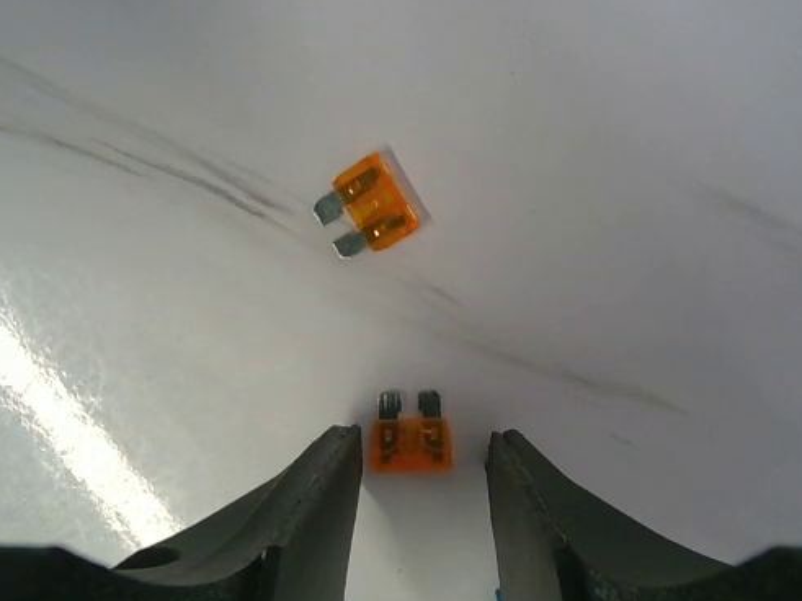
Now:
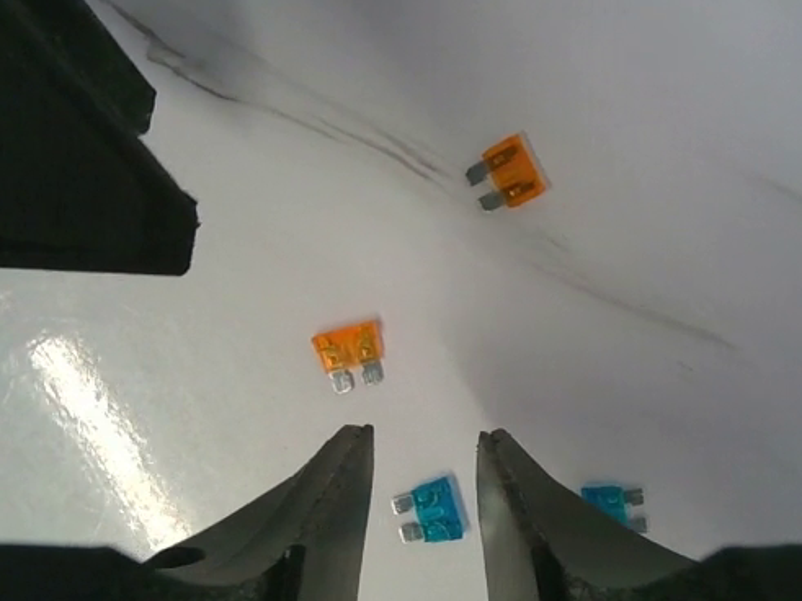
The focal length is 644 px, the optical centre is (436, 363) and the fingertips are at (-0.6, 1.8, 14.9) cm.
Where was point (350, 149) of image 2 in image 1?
[156, 184]
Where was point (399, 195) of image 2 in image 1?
[227, 243]
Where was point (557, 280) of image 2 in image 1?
[447, 341]
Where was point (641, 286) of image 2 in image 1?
[556, 342]
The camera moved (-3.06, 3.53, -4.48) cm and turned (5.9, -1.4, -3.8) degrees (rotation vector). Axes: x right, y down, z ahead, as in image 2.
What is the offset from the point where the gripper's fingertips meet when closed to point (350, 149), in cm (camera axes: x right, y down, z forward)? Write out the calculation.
Same point in image 1: (156, 184)
Lens distortion: small
With the camera's turn undone = (156, 184) rotated by (-5.9, 1.4, 3.8) degrees = (191, 238)
Parallax in x = 191 - 350 = -159 px
Pixels from centre = 191 - 436 = -245 px
Depth = (focal length * move right - pixels from centre * move ahead) / parallax = (644 * (-3.06) - (-245) * (-4.48)) / (-159) = (-1970.64 - 1097.6) / (-159) = -3068.24 / (-159) = 19.3 cm
Right of the camera = (x - centre x) * depth / focal length = (350 - 436) * 19.3 / 644 = -2.6 cm
Down from the camera = (y - centre y) * depth / focal length = (149 - 363) * 19.3 / 644 = -6.4 cm
Offset = (right, down, depth) - fingertips = (-2.6, -6.4, 19.3) - (-0.6, 1.8, 14.9) = (-2.0, -8.2, 4.4) cm
Would the fingertips close on that exact spot? no
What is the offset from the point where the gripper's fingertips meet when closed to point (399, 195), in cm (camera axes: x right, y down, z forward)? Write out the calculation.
Same point in image 1: (227, 243)
Lens distortion: small
With the camera's turn undone = (227, 243) rotated by (-5.9, 1.4, 3.8) degrees = (253, 298)
Parallax in x = 253 - 399 = -146 px
Pixels from centre = 253 - 436 = -183 px
Depth = (focal length * move right - pixels from centre * move ahead) / parallax = (644 * (-3.06) - (-183) * (-4.48)) / (-146) = (-1970.64 - 819.84) / (-146) = -2790.48 / (-146) = 19.1 cm
Right of the camera = (x - centre x) * depth / focal length = (399 - 436) * 19.1 / 644 = -1.1 cm
Down from the camera = (y - centre y) * depth / focal length = (195 - 363) * 19.1 / 644 = -5.0 cm
Offset = (right, down, depth) - fingertips = (-1.1, -5.0, 19.1) - (-0.6, 1.8, 14.9) = (-0.5, -6.8, 4.2) cm
Would the fingertips close on that exact spot? no
